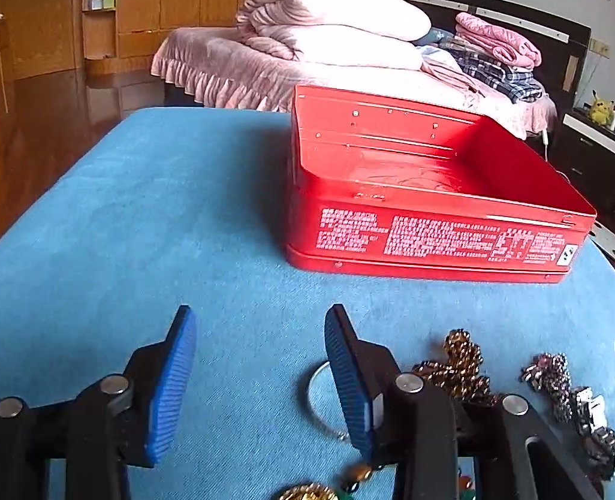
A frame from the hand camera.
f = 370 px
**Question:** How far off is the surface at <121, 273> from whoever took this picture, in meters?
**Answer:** 0.209 m.

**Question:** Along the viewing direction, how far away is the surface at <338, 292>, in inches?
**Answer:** 9.0 in.

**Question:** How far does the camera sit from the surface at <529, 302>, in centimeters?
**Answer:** 24.1 cm.

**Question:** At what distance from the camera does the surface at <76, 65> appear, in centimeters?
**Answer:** 275.2 cm.

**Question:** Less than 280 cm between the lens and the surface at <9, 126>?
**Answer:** Yes.

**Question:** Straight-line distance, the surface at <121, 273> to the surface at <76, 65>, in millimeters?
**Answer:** 3774 mm.

